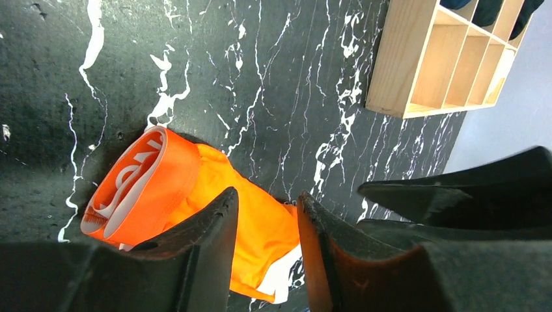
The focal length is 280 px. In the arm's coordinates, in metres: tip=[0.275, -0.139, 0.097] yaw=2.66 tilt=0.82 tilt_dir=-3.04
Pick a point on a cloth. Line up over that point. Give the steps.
Cloth: at (169, 175)
Where the gripper would land: (199, 150)
Error right in the image ≈ -0.031 m
Error up in the image ≈ 0.001 m
Image right, in the arm's axes = (cos(yaw), sin(yaw)) = (cos(2.66), sin(2.66)) = (-0.886, 0.463)
Image up, in the arm's axes = (-sin(yaw), cos(yaw)) = (-0.463, -0.886)
Move = error right × image right + error up × image up = -0.031 × (-0.886, 0.463) + 0.001 × (-0.463, -0.886) = (0.027, -0.015) m
Target = tip + move = (0.275, -0.139) + (0.027, -0.015) = (0.302, -0.154) m
Distance to move = √(0.027² + (-0.015)²) = 0.031 m
Lined up before the move (within 0.02 m)? 0.031 ≥ 0.02, so no
